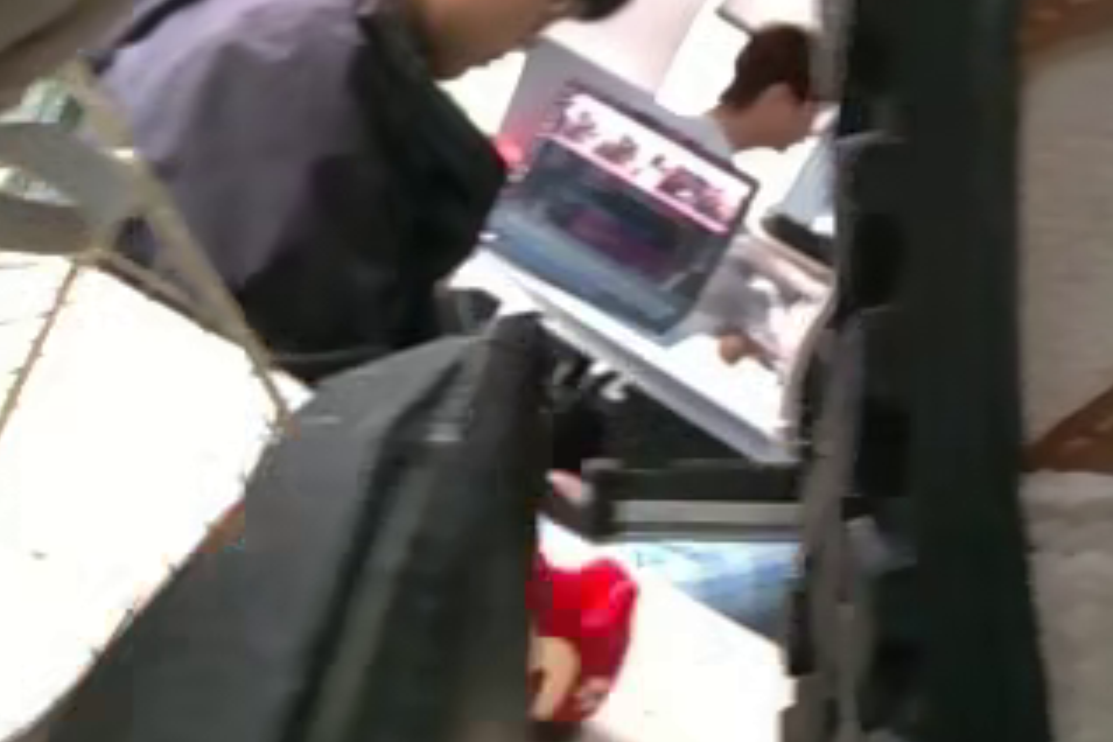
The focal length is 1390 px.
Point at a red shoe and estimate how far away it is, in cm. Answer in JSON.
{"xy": [579, 607], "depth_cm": 51.1}
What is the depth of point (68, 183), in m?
0.17
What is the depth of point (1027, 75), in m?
0.09
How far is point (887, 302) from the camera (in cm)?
8.7
